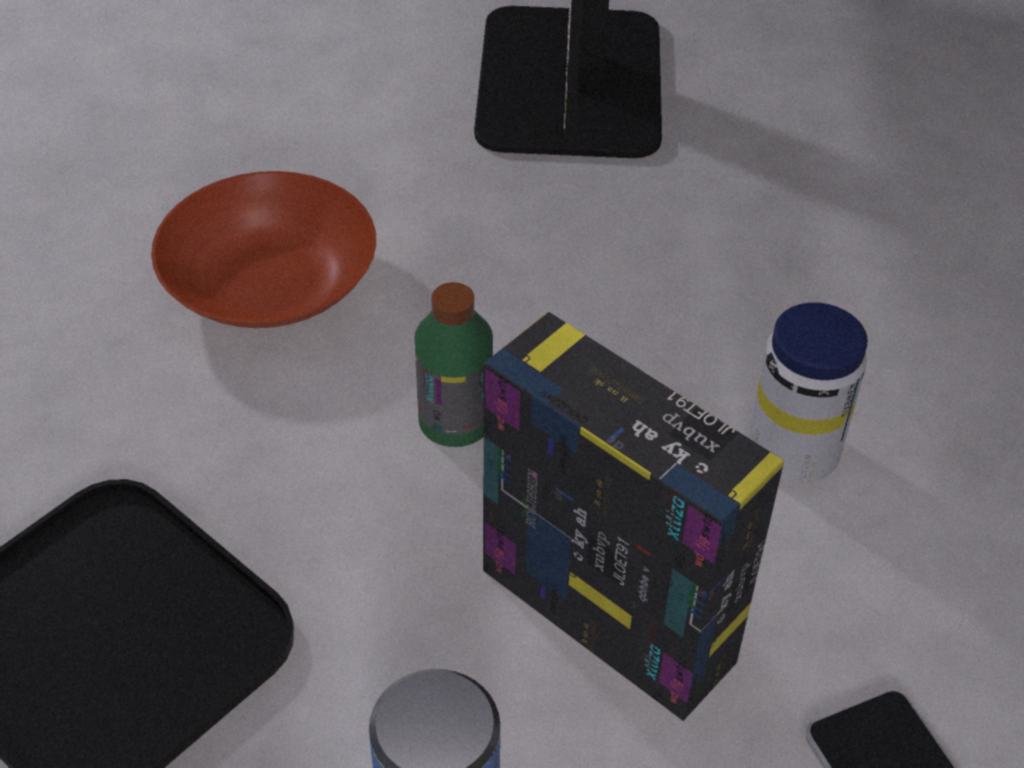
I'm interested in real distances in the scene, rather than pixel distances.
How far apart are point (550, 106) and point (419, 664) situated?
0.594 metres

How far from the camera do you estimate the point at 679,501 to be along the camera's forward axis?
82.9 centimetres

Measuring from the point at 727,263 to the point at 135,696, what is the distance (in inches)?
23.38

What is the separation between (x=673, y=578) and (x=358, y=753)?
23.7cm

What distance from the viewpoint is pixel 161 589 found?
102.9 cm

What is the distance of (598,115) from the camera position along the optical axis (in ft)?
4.510

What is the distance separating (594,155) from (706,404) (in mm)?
302

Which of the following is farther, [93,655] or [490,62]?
[490,62]

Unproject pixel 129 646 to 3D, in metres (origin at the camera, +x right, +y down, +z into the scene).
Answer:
(-0.253, 0.174, 0.998)

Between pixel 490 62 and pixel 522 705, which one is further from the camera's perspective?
pixel 490 62

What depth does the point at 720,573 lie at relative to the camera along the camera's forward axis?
860 mm

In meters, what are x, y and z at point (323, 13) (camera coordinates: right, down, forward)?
(-0.187, -0.367, 1.493)

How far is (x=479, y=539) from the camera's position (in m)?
1.065

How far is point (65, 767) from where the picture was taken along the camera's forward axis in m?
0.939

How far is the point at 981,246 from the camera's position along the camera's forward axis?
127.8 cm

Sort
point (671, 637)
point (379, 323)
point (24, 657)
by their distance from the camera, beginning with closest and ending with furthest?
point (671, 637) → point (24, 657) → point (379, 323)

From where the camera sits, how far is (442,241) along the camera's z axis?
1.273 meters
